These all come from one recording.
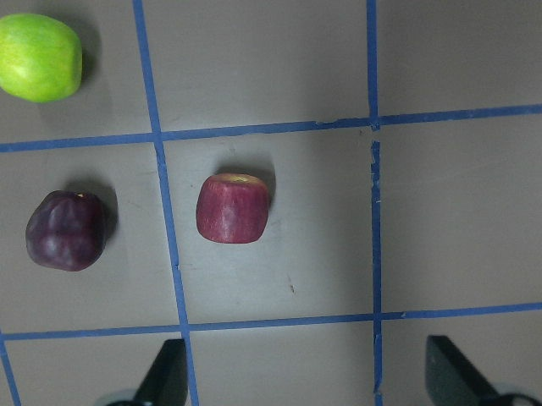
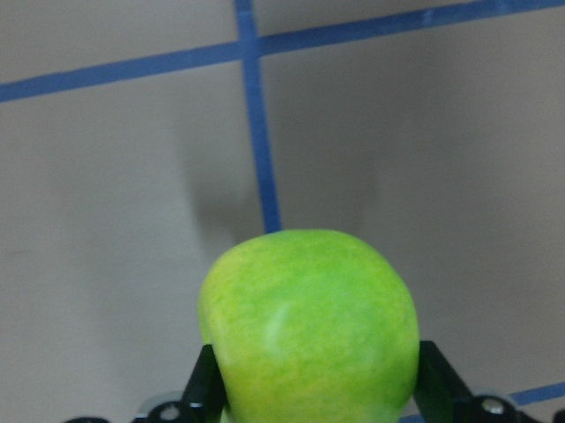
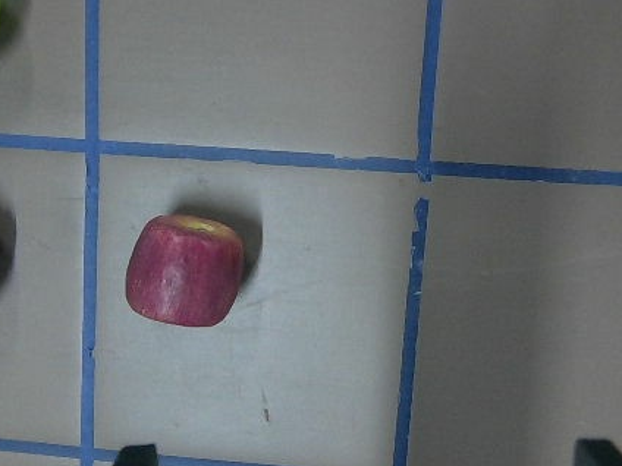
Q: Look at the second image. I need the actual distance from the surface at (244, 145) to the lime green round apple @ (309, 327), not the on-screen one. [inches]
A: 4.6 inches
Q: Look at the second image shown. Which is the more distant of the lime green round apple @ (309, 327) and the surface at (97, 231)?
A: The surface at (97, 231) is deeper.
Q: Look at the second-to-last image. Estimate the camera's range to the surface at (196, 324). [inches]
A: Approximately 9.5 inches.
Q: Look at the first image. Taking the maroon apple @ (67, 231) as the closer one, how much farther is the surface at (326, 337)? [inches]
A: 3.7 inches farther.
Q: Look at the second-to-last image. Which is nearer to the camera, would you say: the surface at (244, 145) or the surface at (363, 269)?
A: The surface at (363, 269) is closest.
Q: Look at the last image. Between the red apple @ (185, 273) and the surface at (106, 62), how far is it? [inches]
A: About 6.7 inches.
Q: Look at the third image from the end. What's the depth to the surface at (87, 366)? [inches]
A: The surface at (87, 366) sits about 20.1 inches away.
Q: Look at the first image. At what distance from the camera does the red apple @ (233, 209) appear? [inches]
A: Depth: 15.1 inches.
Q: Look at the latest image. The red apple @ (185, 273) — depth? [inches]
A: The red apple @ (185, 273) sits about 17.0 inches away.
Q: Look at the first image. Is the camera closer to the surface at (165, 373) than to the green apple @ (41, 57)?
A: yes
